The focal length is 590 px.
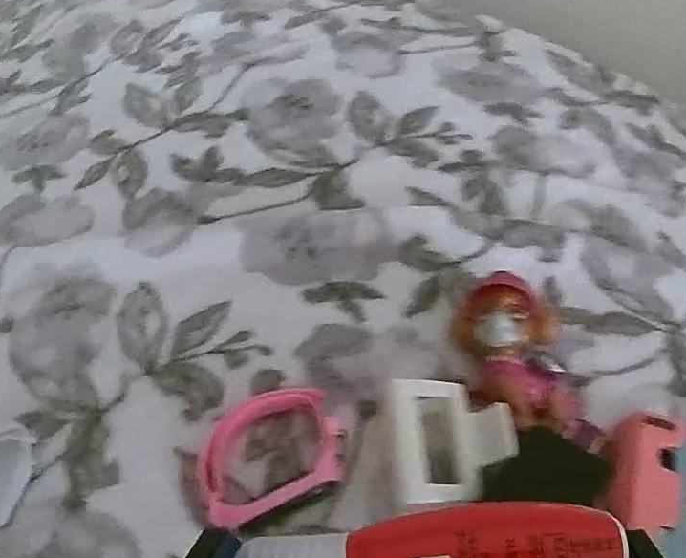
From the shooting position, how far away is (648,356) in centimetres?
27.1

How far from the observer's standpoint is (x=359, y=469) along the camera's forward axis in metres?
0.24

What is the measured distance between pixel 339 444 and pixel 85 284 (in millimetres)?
155

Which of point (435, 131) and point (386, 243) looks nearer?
point (386, 243)

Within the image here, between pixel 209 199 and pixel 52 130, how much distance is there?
0.462 feet

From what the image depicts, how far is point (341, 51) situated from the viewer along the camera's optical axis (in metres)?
0.40

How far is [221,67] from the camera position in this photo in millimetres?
389

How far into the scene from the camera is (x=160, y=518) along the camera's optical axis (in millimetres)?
221

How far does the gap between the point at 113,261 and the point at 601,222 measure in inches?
10.62

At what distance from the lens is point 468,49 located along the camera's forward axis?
0.41m

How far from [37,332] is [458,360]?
20.8 centimetres

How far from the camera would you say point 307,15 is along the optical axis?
1.410ft

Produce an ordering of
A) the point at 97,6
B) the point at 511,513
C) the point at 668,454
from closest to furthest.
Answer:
the point at 511,513 → the point at 668,454 → the point at 97,6

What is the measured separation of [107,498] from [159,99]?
256 mm

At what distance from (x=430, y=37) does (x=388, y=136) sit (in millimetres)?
124

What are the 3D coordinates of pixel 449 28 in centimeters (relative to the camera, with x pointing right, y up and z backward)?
(7.7, 20.0, -42.8)

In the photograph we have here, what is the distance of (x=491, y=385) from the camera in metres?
0.24

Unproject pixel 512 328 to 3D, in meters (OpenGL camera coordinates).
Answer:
(0.072, -0.020, -0.243)

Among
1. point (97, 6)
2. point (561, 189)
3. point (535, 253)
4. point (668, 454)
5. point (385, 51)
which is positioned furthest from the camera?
point (97, 6)

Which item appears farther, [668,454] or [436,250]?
[436,250]

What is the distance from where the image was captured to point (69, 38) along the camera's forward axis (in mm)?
419

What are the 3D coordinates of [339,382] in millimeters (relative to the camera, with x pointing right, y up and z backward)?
(-2, -46, -259)

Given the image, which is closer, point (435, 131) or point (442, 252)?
point (442, 252)
